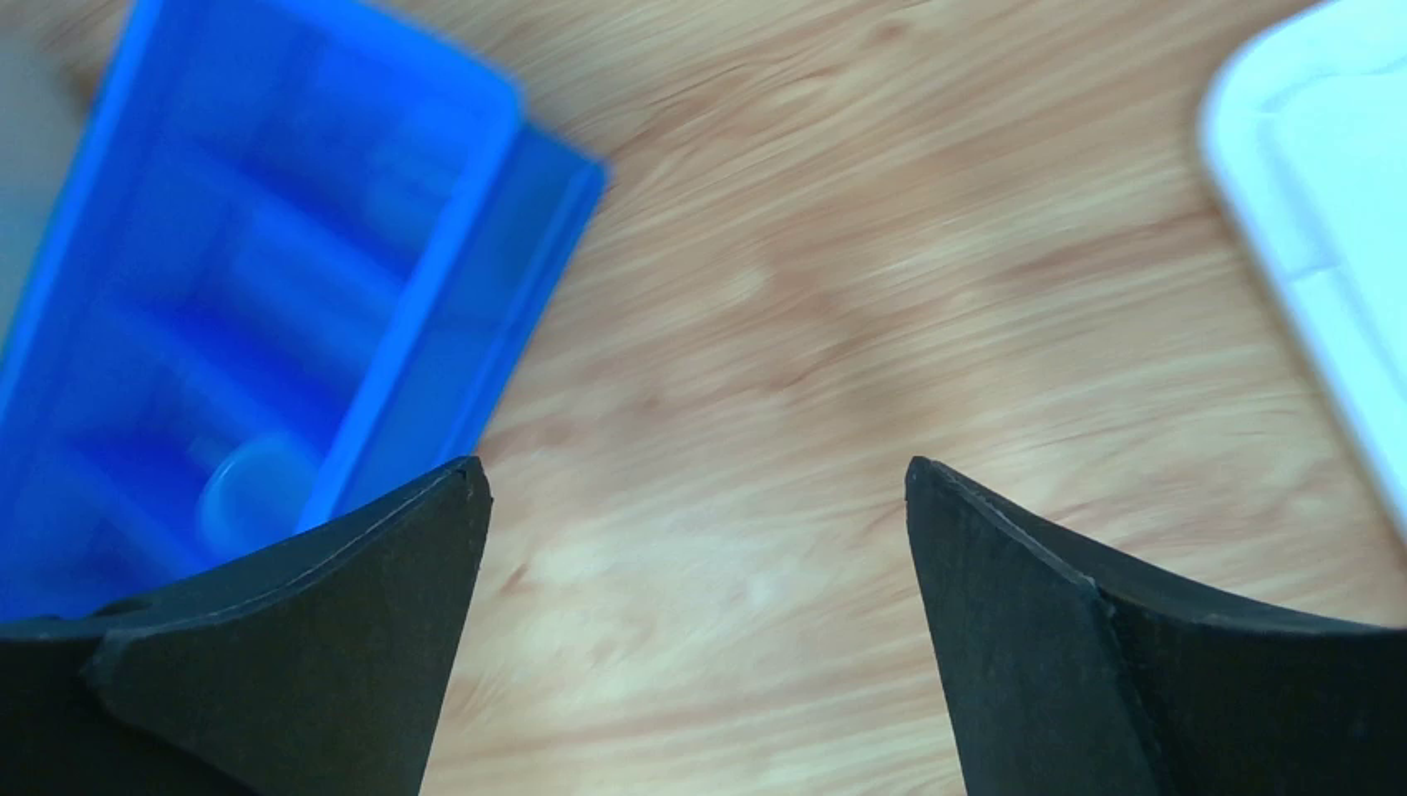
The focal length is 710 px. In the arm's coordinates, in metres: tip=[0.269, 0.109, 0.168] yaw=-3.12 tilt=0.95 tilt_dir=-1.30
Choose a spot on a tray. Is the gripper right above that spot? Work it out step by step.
Tray: pixel (1344, 216)
Going straight down, the gripper lands at: (808, 447)
Gap right in the picture ≈ 0.179 m
Gap up in the picture ≈ 0.077 m
Picture right, in the arm's axes = (cos(yaw), sin(yaw)) = (cos(-3.12), sin(-3.12)) = (-1.000, -0.022)
Picture up, in the arm's axes = (-sin(yaw), cos(yaw)) = (0.022, -1.000)
Move = gap right × picture right + gap up × picture up = 0.179 × (-1.000, -0.022) + 0.077 × (0.022, -1.000) = (-0.177, -0.081) m
Target = tip + move = (0.269, 0.109) + (-0.177, -0.081) = (0.092, 0.028) m
Length of the move = √((-0.177)² + (-0.081)²) = 0.195 m
Lined up (within 0.02 m)? 0.195 ≥ 0.02, so no
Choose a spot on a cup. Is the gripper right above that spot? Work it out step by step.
Cup: pixel (251, 488)
Going straight down, the gripper lands at: (808, 447)
Gap right in the picture ≈ -0.250 m
Gap up in the picture ≈ -0.020 m
Picture right, in the arm's axes = (cos(yaw), sin(yaw)) = (cos(-3.12), sin(-3.12)) = (-1.000, -0.022)
Picture up, in the arm's axes = (-sin(yaw), cos(yaw)) = (0.022, -1.000)
Move = gap right × picture right + gap up × picture up = -0.250 × (-1.000, -0.022) + (-0.020) × (0.022, -1.000) = (0.250, 0.026) m
Target = tip + move = (0.269, 0.109) + (0.250, 0.026) = (0.519, 0.135) m
Length of the move = √(0.250² + 0.026²) = 0.251 m
Lined up (within 0.02 m)? 0.251 ≥ 0.02, so no
